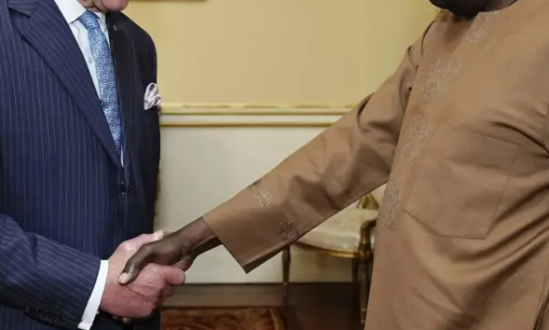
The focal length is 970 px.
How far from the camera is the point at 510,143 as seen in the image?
160cm

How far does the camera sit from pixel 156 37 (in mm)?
5279

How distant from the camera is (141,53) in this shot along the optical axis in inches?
83.4

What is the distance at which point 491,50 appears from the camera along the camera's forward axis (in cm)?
165

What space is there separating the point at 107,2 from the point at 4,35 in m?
0.26

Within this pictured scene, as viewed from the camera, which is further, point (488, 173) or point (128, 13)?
point (128, 13)

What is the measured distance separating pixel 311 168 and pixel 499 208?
527 mm

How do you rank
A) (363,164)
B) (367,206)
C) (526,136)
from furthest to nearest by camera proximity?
(367,206), (363,164), (526,136)

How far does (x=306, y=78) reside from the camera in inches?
211

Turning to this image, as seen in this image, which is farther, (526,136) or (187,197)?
(187,197)

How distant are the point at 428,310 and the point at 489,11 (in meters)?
0.53

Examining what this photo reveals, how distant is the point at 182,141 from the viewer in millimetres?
5372

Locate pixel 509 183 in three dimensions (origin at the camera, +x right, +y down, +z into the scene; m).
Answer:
(0.38, 0.03, 1.60)

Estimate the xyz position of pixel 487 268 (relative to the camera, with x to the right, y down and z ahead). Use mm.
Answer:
(350, 169, 1618)

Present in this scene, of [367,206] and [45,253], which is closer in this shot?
[45,253]

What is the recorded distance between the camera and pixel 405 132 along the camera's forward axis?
1.78 metres

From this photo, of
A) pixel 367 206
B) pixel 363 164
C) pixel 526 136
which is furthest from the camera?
pixel 367 206

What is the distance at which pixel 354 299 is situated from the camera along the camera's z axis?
17.3ft

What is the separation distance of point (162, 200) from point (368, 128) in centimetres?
348

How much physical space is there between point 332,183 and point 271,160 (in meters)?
3.40

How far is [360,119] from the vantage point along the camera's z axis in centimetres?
204

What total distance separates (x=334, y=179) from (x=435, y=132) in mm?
388

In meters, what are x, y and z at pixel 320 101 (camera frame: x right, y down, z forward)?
(0.25, -0.36, 5.40)
